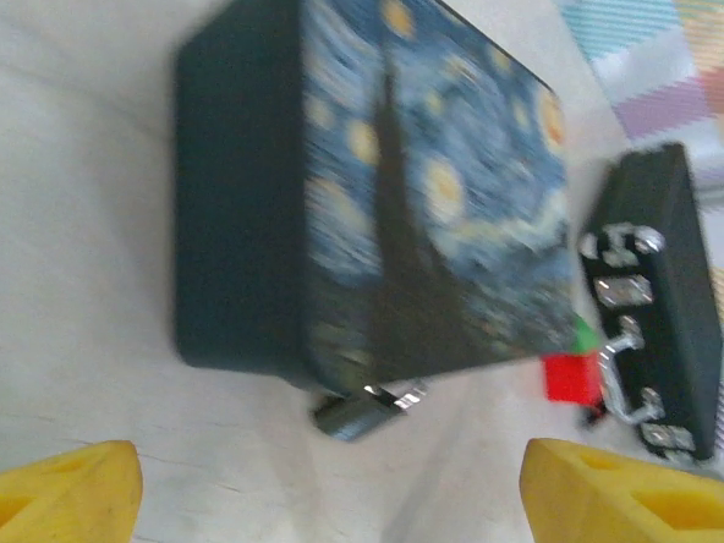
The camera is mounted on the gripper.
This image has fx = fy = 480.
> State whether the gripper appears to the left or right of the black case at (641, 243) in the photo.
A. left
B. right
A. left
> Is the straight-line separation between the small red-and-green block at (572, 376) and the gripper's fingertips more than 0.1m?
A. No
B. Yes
B. Yes
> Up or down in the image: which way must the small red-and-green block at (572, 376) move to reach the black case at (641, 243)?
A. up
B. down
A. up
